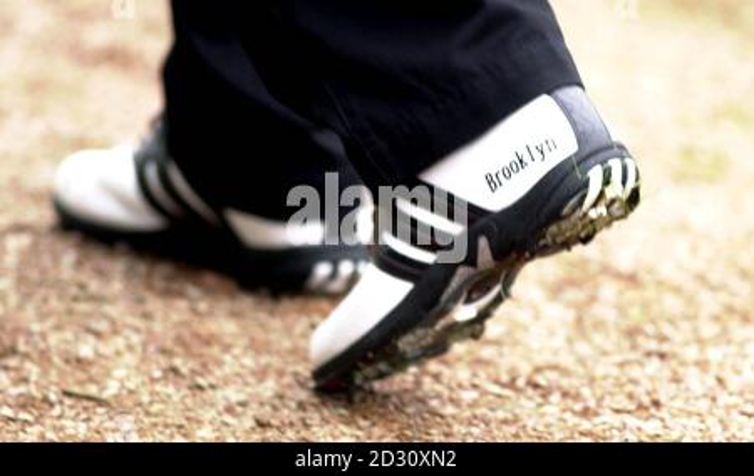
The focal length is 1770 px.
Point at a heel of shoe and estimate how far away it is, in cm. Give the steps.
Pixel: (595, 205)
Opposite edges: (537, 253), (635, 166)
Apparent size = √((635 - 537)² + (253 - 166)²) = 131 px
Real size ≈ 9.1 cm
Distance = focal length × real size / apparent size = 1770 × 9.1 / 131 = 123.0 cm
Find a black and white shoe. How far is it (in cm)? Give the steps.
Pixel: (498, 235)
Opposite edges: (317, 379), (605, 128)
Apparent size = √((605 - 317)² + (379 - 128)²) = 382 px
Real size ≈ 26.7 cm
Distance = focal length × real size / apparent size = 1770 × 26.7 / 382 = 123.7 cm
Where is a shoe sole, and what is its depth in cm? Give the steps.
Pixel: (485, 270)
Opposite edges: (324, 391), (632, 166)
Apparent size = √((632 - 324)² + (391 - 166)²) = 381 px
Real size ≈ 27.4 cm
Distance = focal length × real size / apparent size = 1770 × 27.4 / 381 = 127.3 cm
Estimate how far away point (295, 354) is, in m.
1.47
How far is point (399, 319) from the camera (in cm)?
128.5
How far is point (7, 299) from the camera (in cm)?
152.4
